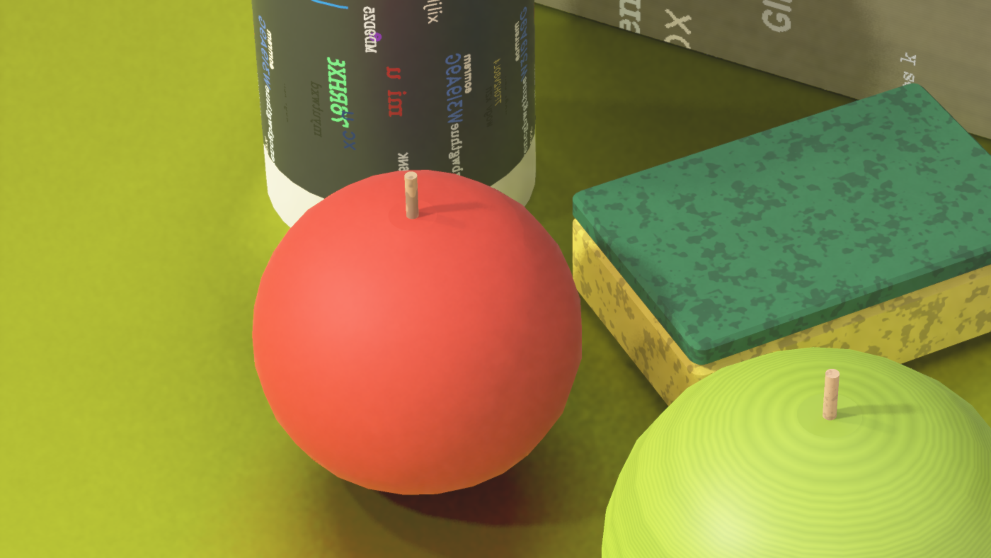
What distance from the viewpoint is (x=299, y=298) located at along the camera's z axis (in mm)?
638

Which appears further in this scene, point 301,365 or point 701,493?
point 301,365

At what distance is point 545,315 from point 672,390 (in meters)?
0.052

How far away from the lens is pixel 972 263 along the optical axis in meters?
0.686

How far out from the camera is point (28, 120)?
30.29 inches

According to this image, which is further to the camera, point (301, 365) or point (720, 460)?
point (301, 365)

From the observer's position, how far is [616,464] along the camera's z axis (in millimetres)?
676

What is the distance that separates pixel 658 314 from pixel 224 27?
0.173 m

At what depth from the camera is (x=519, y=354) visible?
635 millimetres

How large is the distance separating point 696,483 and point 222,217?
200 mm

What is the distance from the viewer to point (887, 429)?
57.5 cm

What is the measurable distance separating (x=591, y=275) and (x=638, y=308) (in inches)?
0.92

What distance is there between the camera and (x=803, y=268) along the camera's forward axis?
2.235 feet

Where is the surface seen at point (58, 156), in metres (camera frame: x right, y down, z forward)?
(-0.104, -0.029, 0.759)

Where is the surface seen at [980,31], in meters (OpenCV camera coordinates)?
(0.112, -0.057, 0.739)

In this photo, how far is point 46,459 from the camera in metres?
0.680

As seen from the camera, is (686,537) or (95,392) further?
(95,392)
